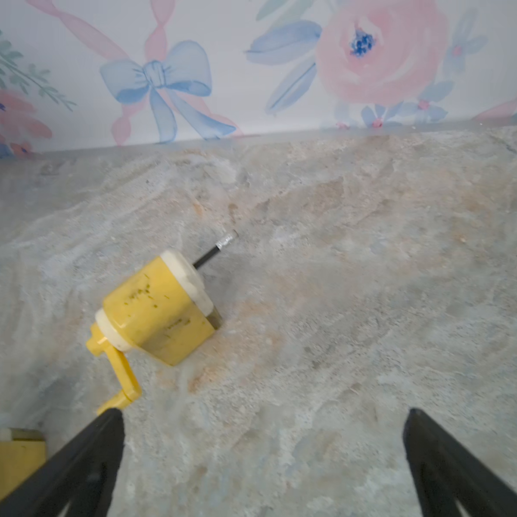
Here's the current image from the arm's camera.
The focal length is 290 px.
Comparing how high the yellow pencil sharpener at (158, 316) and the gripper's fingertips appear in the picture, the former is higher.
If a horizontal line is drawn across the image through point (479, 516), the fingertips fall above it.
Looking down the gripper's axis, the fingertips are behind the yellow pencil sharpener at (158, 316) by 98 mm.
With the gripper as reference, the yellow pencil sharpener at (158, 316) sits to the left.
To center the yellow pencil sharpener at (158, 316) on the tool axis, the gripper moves 77 mm left and 34 mm down.
